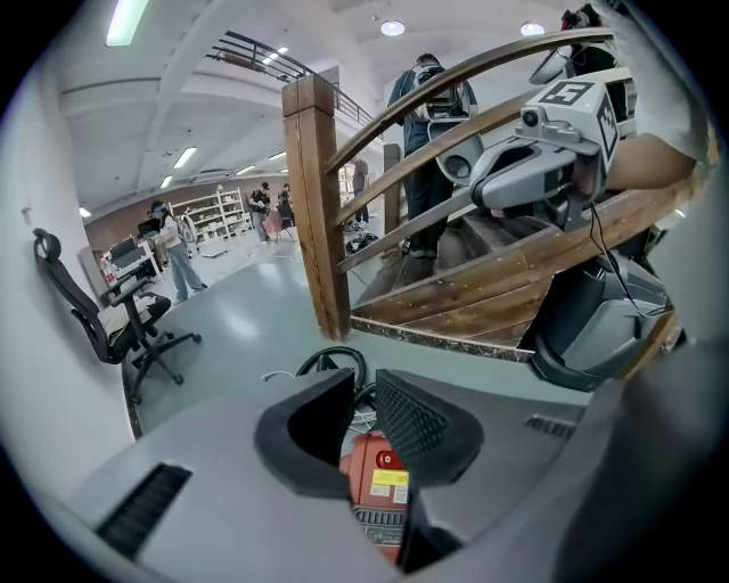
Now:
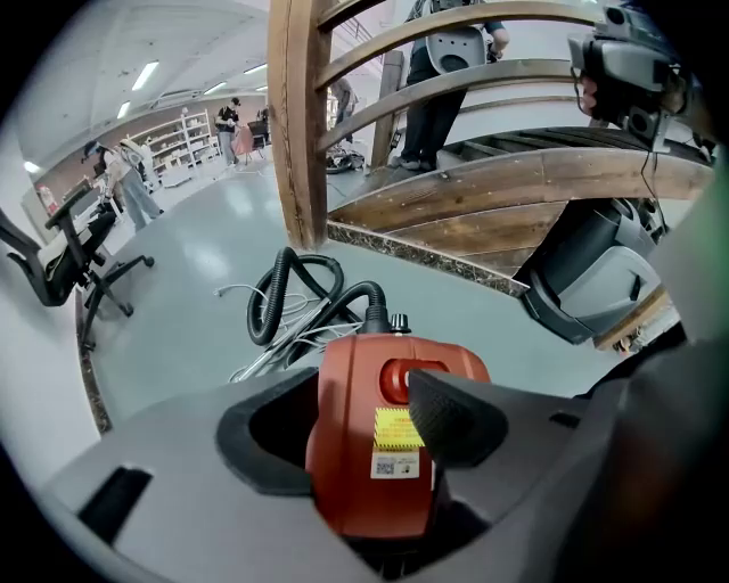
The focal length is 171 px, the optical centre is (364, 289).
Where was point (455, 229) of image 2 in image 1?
[455, 318]
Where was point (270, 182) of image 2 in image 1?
[300, 268]
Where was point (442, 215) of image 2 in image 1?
[443, 310]
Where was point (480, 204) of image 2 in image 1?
[473, 297]
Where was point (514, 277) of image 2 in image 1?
[517, 347]
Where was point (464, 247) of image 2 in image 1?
[466, 331]
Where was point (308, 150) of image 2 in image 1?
[332, 274]
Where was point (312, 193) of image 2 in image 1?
[338, 301]
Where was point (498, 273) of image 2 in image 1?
[502, 347]
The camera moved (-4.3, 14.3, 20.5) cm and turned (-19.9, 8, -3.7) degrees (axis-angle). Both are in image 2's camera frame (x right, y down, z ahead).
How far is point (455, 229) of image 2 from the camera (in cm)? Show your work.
Same point in image 1: (455, 318)
Lens distortion: too large to triangulate
Depth by eye ≈ 66.9 cm
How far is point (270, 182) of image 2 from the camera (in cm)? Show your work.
Same point in image 1: (300, 268)
Lens distortion: too large to triangulate
Depth by eye ≈ 151.9 cm
